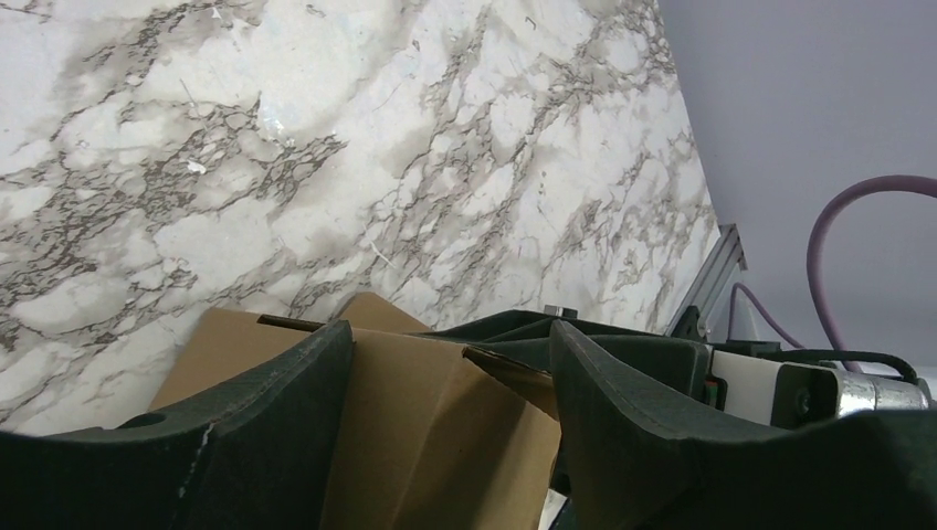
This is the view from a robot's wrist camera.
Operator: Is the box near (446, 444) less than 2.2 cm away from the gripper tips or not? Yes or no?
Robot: No.
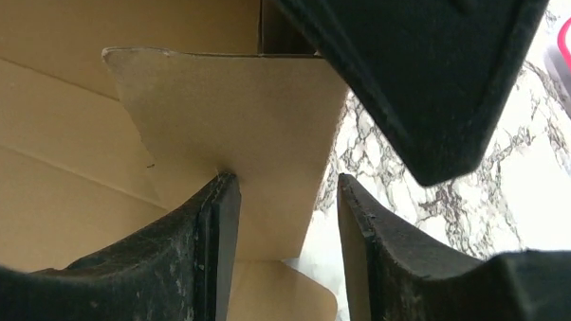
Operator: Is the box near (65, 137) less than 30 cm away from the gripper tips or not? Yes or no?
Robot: Yes.
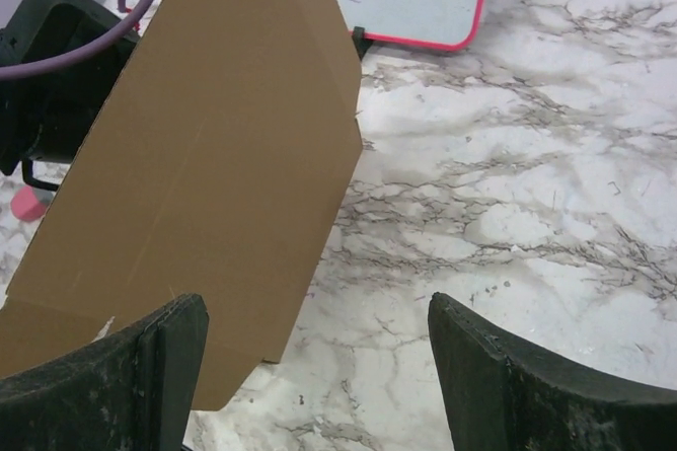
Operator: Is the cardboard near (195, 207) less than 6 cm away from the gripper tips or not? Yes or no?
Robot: No.
